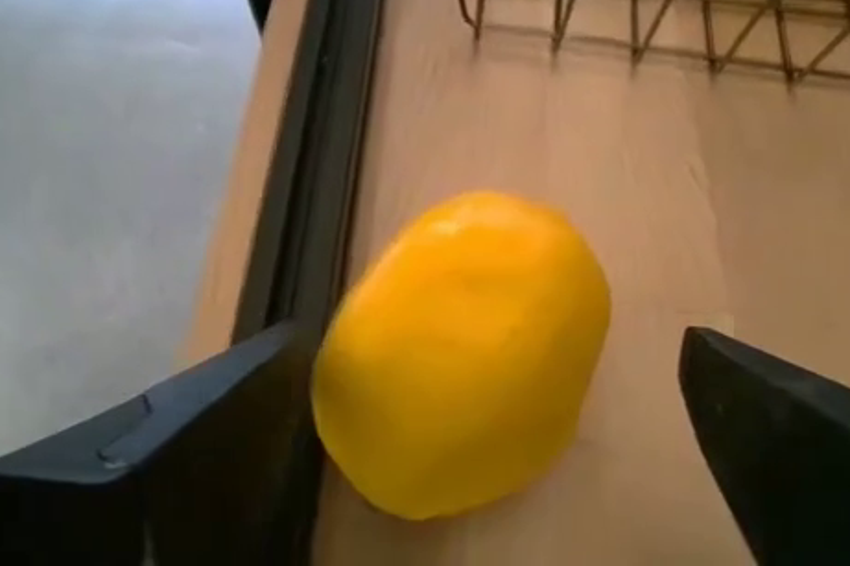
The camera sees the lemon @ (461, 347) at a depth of 10.0 centimetres.
